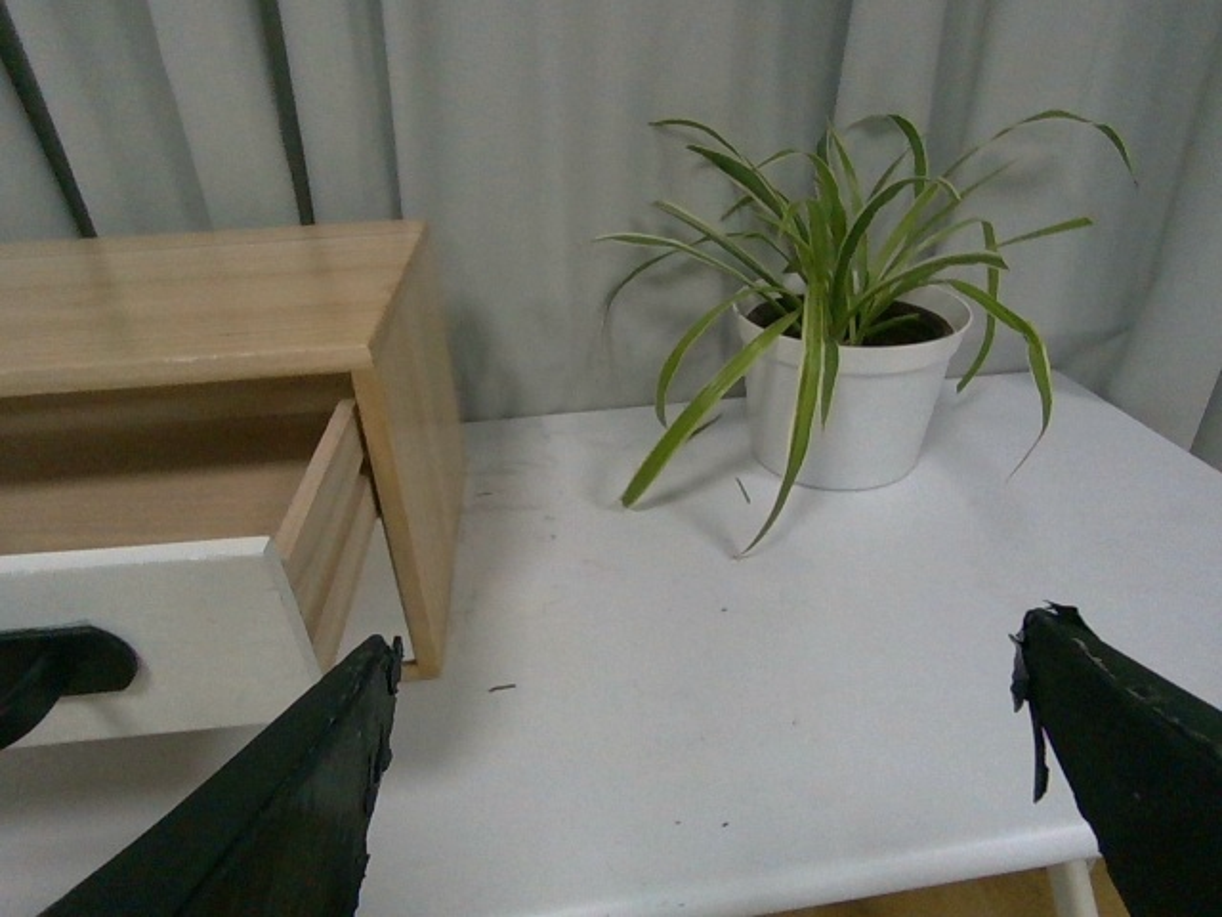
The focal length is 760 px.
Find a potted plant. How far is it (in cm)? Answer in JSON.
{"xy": [829, 262], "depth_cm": 55.9}
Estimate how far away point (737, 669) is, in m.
0.455
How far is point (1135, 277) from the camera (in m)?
0.719
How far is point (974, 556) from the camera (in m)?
0.540
